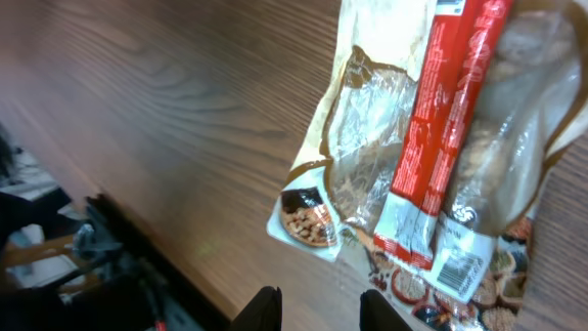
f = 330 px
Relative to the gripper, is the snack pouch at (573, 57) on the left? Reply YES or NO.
NO.
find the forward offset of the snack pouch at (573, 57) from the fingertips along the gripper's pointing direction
About 7.5 centimeters.
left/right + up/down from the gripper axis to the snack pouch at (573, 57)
10.4 centimeters right, then 6.2 centimeters up.
